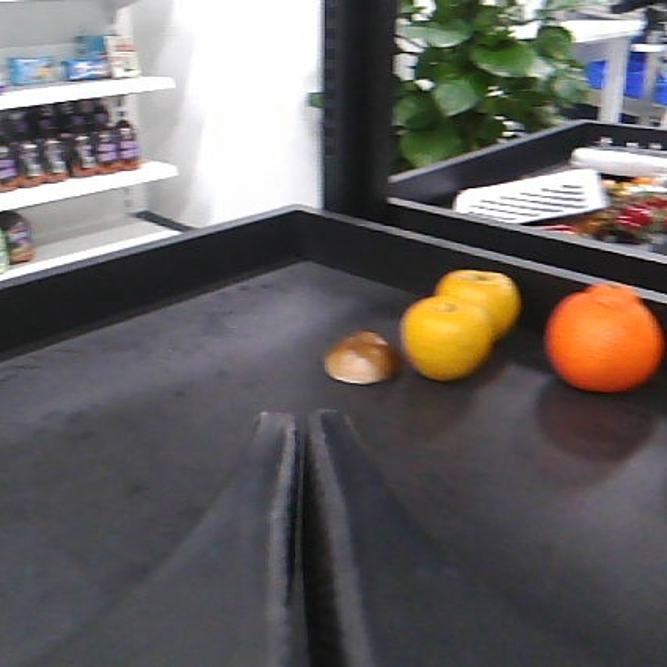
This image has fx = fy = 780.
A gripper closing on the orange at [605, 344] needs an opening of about 9.9 cm.
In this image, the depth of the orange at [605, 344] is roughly 68.4 cm.
